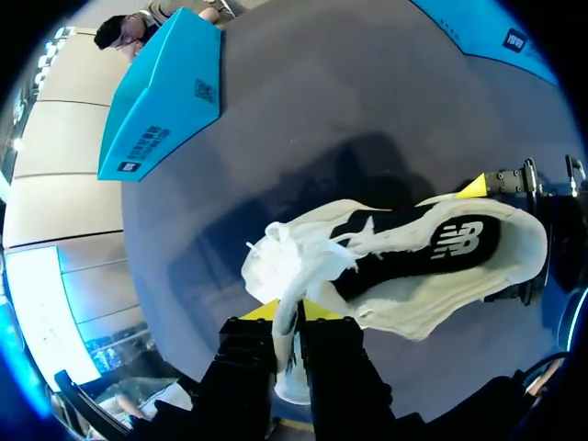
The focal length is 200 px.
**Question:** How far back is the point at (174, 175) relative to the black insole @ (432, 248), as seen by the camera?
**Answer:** ~19.1 centimeters

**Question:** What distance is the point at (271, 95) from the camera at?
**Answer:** ~23.1 centimeters

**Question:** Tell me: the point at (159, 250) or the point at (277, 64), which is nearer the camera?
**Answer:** The point at (277, 64)

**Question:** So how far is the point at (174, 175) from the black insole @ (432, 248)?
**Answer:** ~43.1 centimeters

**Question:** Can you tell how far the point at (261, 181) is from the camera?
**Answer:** ~24.8 centimeters

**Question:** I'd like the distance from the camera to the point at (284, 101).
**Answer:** ~22.5 centimeters

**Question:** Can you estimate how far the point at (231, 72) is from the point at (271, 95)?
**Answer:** ~12.3 centimeters

